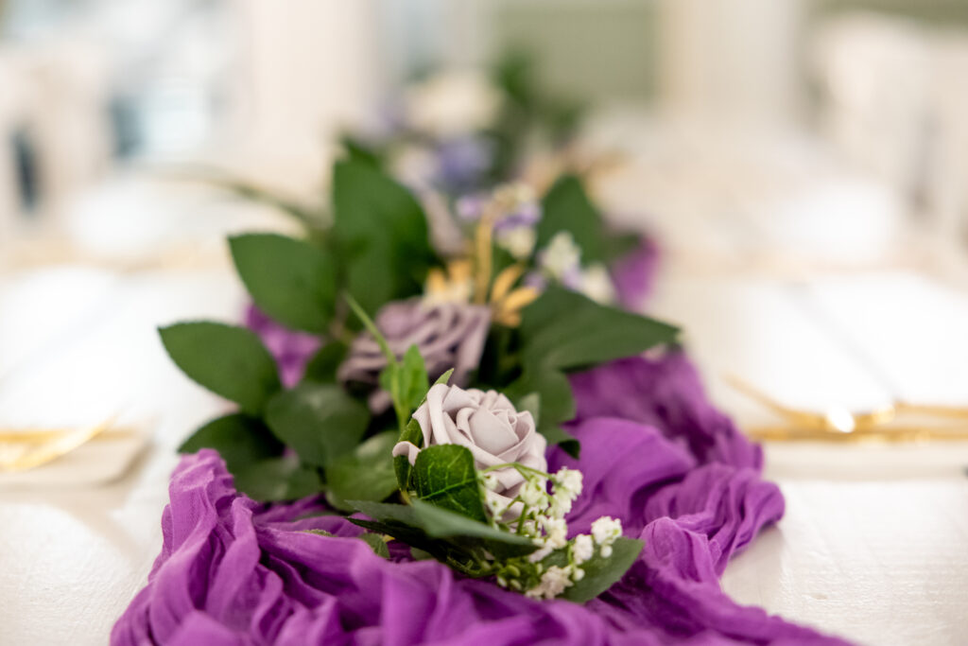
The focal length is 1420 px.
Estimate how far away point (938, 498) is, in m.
0.834
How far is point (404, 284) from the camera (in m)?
0.999
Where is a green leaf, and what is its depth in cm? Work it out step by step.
Pixel: (438, 527)
Endpoints: (349, 501), (536, 547)
Span in pixels = √((536 − 349)² + (547 − 501)²) = 193 px
Physical span ≈ 9.1 cm
Depth = focal length × physical span / span in pixels = 1420 × 9.1 / 193 = 67.0 cm
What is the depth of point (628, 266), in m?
1.319
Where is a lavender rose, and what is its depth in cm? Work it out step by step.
Pixel: (480, 434)
Endpoints: (420, 407), (546, 465)
Span in pixels = √((546 − 420)² + (465 − 407)²) = 139 px
Physical span ≈ 6.8 cm
Depth = focal length × physical span / span in pixels = 1420 × 6.8 / 139 = 69.5 cm
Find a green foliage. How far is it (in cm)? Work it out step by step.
Pixel: (583, 331)
Endpoints: (520, 329), (677, 333)
Span in pixels = √((677 − 520)² + (333 − 329)²) = 157 px
Physical span ≈ 9.8 cm
Depth = focal length × physical span / span in pixels = 1420 × 9.8 / 157 = 88.6 cm
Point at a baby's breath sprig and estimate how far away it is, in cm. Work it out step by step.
Pixel: (545, 531)
Endpoints: (513, 462), (571, 585)
Span in pixels = √((571 − 513)² + (585 − 462)²) = 136 px
Physical span ≈ 6.5 cm
Depth = focal length × physical span / span in pixels = 1420 × 6.5 / 136 = 67.9 cm
